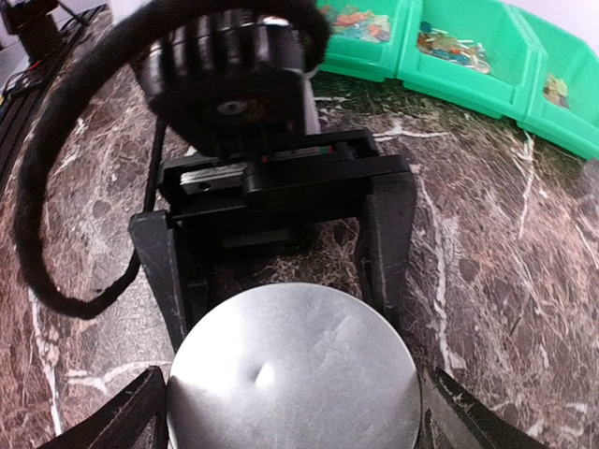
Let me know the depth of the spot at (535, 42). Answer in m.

0.199 meters

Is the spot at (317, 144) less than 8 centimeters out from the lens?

Nope

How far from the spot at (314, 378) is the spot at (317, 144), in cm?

9.2 centimeters

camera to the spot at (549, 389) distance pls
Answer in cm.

13.7 centimeters

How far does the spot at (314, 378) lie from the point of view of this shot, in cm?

8.9 centimeters

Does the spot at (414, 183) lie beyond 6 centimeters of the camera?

Yep

